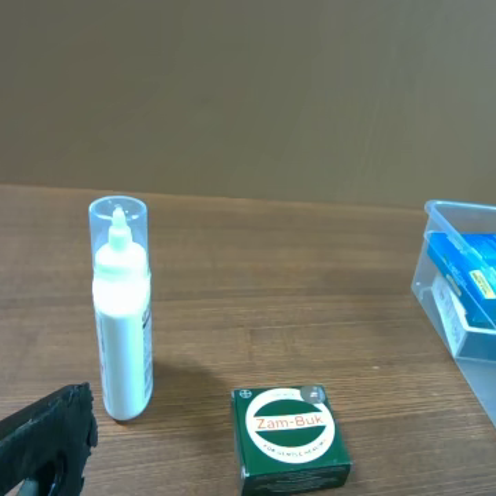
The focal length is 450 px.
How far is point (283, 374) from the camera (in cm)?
34.9
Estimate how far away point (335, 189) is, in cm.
64.6
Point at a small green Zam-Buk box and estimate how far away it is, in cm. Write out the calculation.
Position in the image: (294, 460)
Endpoints: (235, 444), (341, 434)
Apparent size = sqrt((341 - 235)^2 + (444 - 434)^2) = 106 px
Real size ≈ 6.5 cm
Depth = focal length * real size / apparent size = 450 * 6.5 / 106 = 27.6 cm
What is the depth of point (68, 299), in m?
0.378
